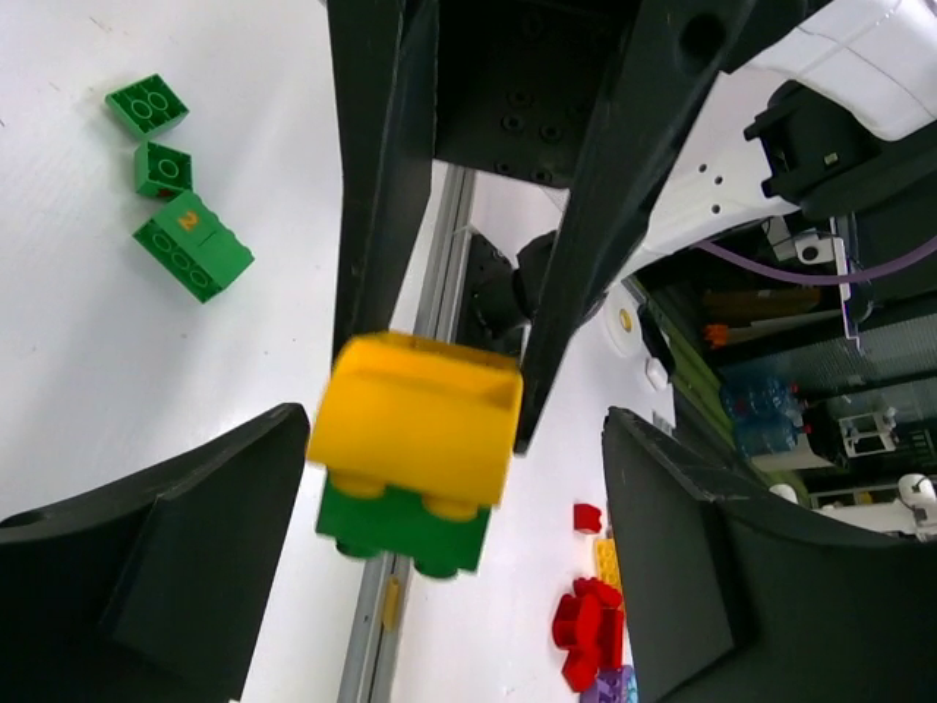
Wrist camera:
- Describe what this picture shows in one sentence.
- Black gripper fingers hold a yellow block joined to a green one above a white work surface with more toy bricks on it, with white robot arm parts and a cluttered room in the background.
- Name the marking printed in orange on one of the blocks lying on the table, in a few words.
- The number 2
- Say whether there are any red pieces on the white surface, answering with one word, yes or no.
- Yes
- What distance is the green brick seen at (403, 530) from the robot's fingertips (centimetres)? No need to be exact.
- 5 cm.
